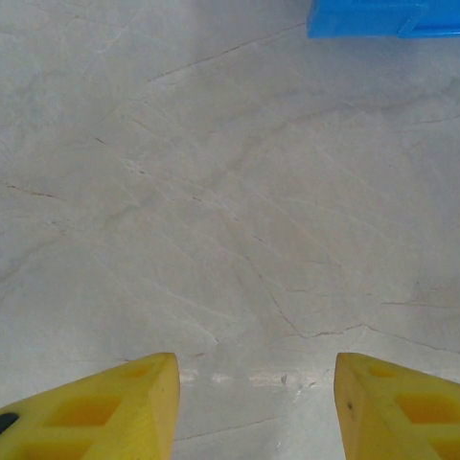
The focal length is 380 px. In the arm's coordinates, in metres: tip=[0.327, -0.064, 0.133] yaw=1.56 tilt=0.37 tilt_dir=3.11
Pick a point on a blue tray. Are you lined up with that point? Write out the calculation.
Blue tray: pixel (333, 18)
Where the gripper would land: (253, 277)
Gap right in the image: about 0.033 m
Gap up in the image: about 0.114 m
Image right, in the arm's axes = (cos(yaw), sin(yaw)) = (cos(1.56), sin(1.56)) = (0.011, 1.000)
Image up, in the arm's axes = (-sin(yaw), cos(yaw)) = (-1.000, 0.011)
Move = gap right * image right + gap up * image up = 0.033 * (0.011, 1.000) + 0.114 * (-1.000, 0.011) = (-0.114, 0.034) m
Target = tip + move = (0.327, -0.064) + (-0.114, 0.034) = (0.213, -0.030) m
Distance to move = sqrt((-0.114)^2 + 0.034^2) = 0.119 m
Lined up (within 0.02 m)? 0.119 >= 0.02, so no
